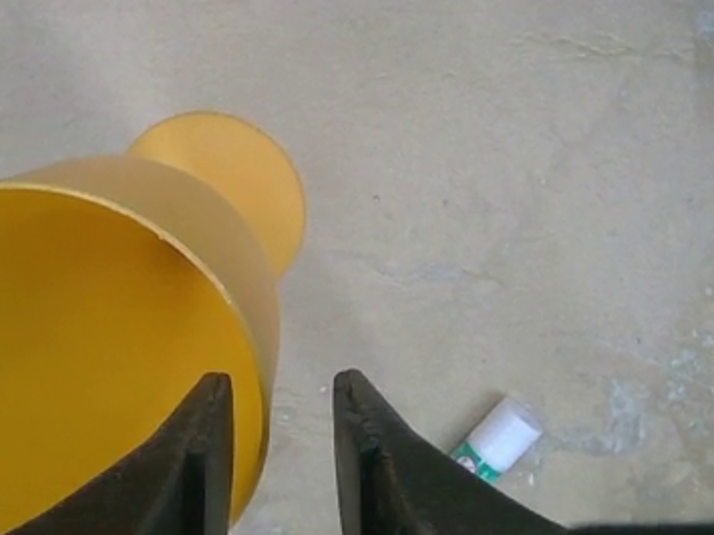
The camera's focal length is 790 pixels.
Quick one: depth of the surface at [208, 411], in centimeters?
11.6 cm

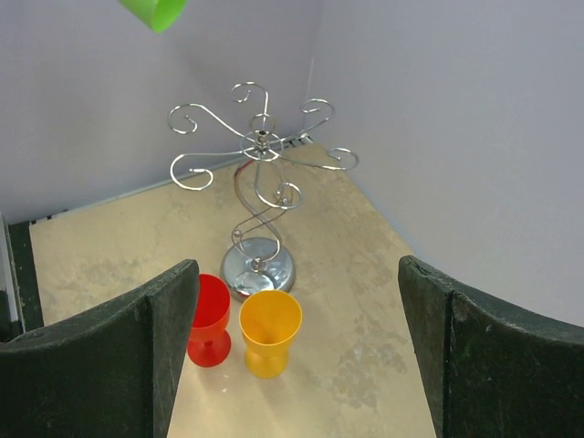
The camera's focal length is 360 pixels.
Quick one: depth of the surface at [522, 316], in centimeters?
8.3 cm

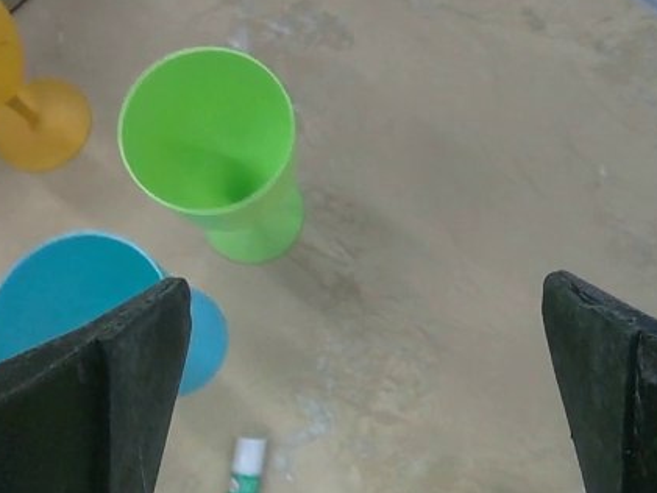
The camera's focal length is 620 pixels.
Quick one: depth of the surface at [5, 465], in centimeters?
7.8 cm

